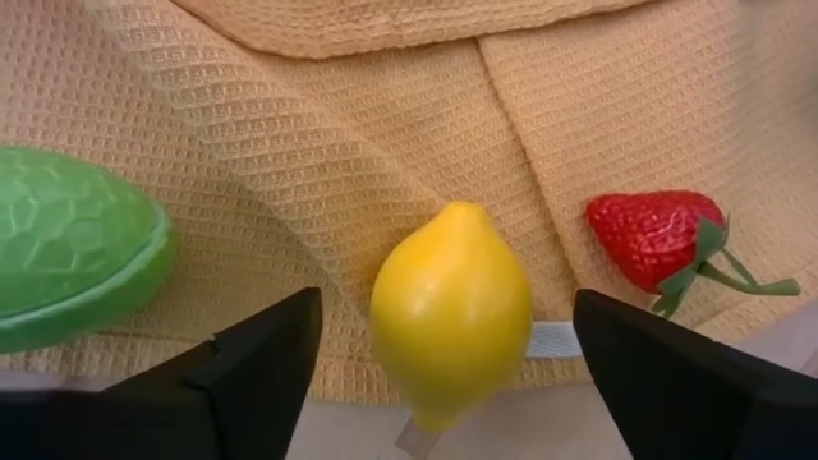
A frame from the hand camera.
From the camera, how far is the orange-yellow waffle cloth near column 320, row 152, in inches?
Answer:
4.3 in.
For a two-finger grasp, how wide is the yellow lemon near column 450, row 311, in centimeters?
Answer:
4.6 cm.
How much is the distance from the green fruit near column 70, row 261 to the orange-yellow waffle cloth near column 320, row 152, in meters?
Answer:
0.059 m.
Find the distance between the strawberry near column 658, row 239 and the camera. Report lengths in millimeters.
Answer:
116 mm.
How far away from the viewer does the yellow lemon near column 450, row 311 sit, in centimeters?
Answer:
10.0 cm.
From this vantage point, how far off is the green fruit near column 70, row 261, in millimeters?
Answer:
86 mm.
